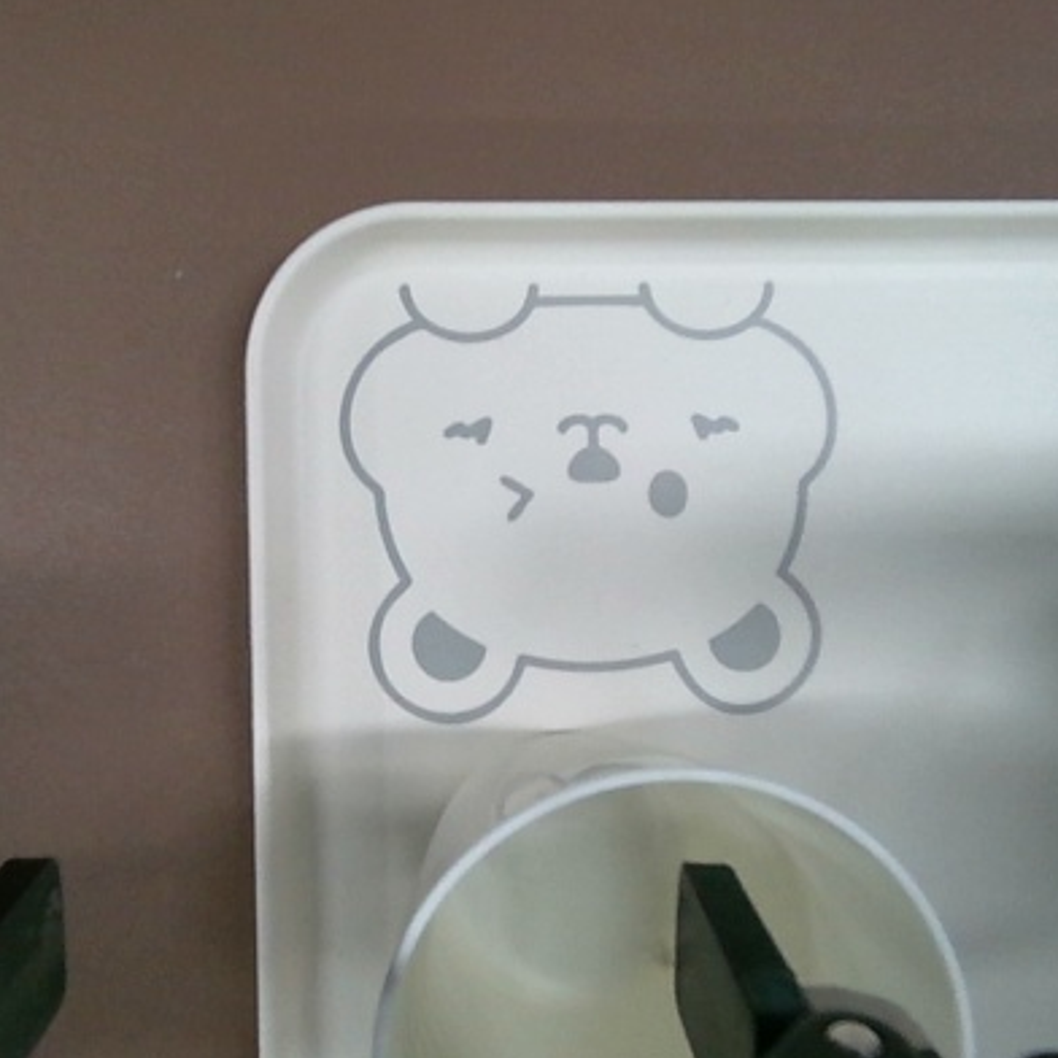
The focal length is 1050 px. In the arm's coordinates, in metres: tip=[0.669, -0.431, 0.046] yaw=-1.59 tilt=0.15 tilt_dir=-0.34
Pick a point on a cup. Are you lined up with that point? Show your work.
Cup: pixel (530, 1040)
Spot straight below the gripper: (373, 845)
Gap right in the image ≈ 0.030 m
Gap up in the image ≈ -0.036 m
Image right, in the arm's axes = (cos(yaw), sin(yaw)) = (cos(-1.59), sin(-1.59)) = (-0.019, -1.000)
Image up, in the arm's axes = (-sin(yaw), cos(yaw)) = (1.000, -0.019)
Move = gap right × image right + gap up × image up = 0.030 × (-0.019, -1.000) + (-0.036) × (1.000, -0.019) = (-0.037, -0.029) m
Target = tip + move = (0.669, -0.431) + (-0.037, -0.029) = (0.632, -0.460) m
Distance to move = √((-0.037)² + (-0.029)²) = 0.047 m
Lined up (within 0.02 m)? 0.047 ≥ 0.02, so no
